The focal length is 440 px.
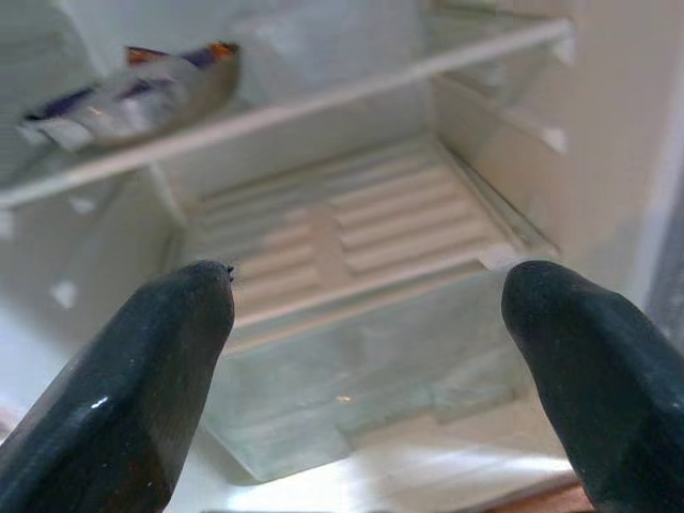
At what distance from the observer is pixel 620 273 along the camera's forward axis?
0.303 meters

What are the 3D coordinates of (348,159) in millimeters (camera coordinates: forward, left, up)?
(539, -4, 117)

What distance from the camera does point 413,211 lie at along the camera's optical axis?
42.5 centimetres

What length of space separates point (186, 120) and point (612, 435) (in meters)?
0.278

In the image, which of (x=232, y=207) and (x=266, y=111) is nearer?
(x=266, y=111)

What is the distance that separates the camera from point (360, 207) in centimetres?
44.9

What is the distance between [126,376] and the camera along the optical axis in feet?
0.191

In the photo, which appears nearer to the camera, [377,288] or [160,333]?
[160,333]

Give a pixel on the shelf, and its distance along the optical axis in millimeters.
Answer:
(320,100), 267 millimeters

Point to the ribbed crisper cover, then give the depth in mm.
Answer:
[353, 230], 422 mm

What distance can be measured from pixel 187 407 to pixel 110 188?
1.349 ft

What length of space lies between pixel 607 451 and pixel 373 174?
44.5cm

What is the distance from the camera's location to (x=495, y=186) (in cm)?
43.8

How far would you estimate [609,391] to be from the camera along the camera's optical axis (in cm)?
6.6

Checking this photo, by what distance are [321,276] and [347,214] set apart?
90mm

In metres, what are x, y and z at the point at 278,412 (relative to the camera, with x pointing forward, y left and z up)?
(0.436, 0.067, -0.156)

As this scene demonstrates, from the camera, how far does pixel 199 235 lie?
48.8 centimetres

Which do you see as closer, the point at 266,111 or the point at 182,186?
the point at 266,111

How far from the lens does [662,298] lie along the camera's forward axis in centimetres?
27.8
